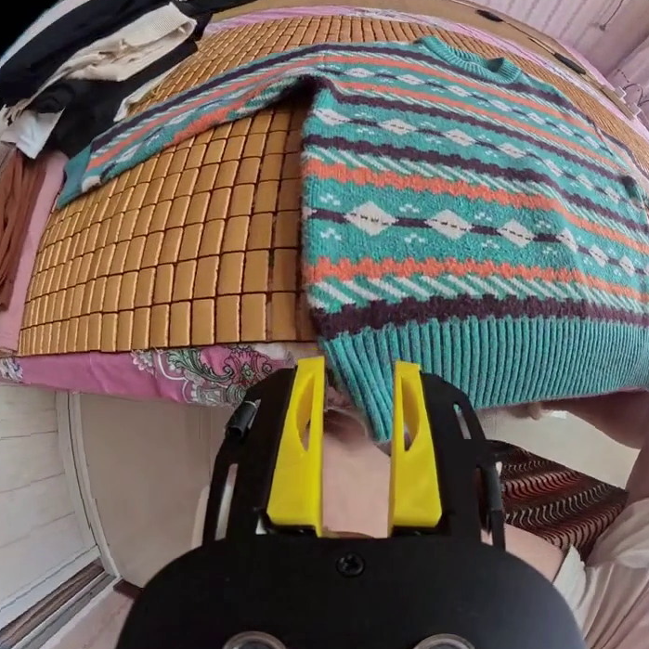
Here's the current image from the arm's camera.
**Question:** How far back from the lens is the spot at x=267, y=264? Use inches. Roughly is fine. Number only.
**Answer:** 9

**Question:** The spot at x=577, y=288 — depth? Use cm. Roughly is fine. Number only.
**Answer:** 19

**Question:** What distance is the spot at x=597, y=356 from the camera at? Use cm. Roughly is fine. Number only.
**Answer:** 19

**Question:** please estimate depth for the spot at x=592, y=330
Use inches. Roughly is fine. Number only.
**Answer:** 7

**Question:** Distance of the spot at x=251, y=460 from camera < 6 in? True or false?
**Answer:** True

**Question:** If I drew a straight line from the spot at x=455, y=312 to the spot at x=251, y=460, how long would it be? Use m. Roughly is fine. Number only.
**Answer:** 0.19

